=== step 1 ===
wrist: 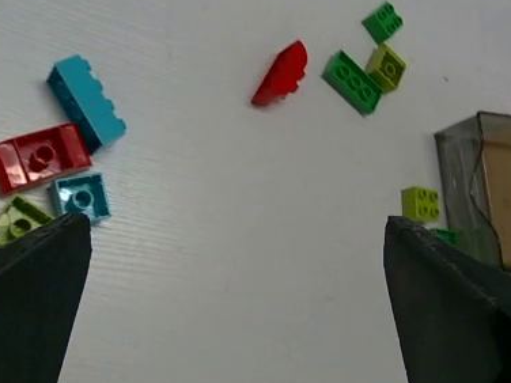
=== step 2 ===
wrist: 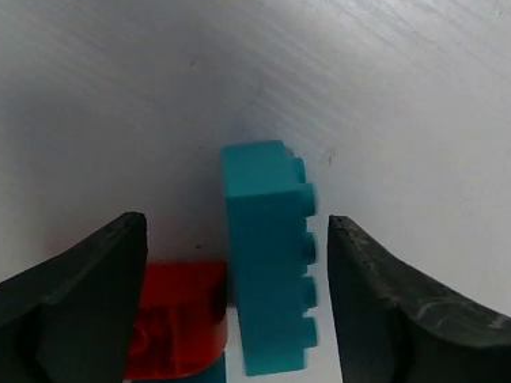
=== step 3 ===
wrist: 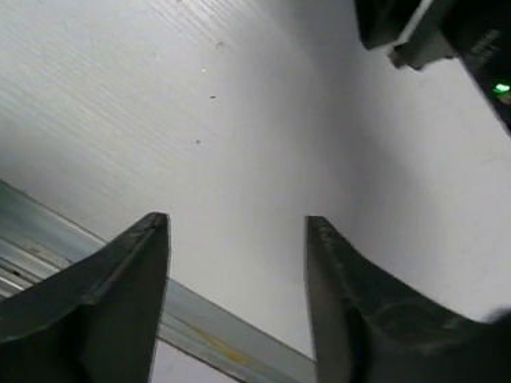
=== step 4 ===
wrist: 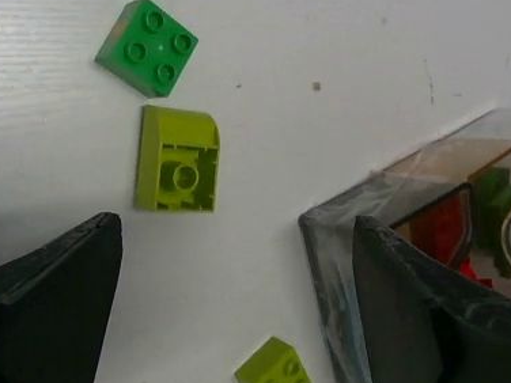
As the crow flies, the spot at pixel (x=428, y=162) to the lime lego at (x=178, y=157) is 0.177 m.
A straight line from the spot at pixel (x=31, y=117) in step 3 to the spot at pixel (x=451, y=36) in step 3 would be 0.215 m long.
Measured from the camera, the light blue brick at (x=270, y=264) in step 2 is 0.144 m away.
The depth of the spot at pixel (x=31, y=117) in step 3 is 0.282 m.
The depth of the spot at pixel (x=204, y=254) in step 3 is 0.343 m.
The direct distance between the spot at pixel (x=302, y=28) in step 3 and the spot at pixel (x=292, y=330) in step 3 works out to 0.210 m.
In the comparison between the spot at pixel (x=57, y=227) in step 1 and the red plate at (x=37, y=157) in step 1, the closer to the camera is the spot at pixel (x=57, y=227) in step 1.
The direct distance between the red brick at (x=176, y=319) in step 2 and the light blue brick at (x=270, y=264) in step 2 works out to 0.040 m.
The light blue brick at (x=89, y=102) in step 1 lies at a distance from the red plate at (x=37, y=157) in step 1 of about 0.050 m.
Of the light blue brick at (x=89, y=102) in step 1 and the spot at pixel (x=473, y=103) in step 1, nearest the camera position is the light blue brick at (x=89, y=102) in step 1.
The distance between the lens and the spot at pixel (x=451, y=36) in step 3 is 0.235 m.
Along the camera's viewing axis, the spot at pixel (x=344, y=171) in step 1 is 0.507 m out.
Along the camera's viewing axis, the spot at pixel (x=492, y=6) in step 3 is 0.216 m out.
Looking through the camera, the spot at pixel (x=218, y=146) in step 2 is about 0.161 m away.
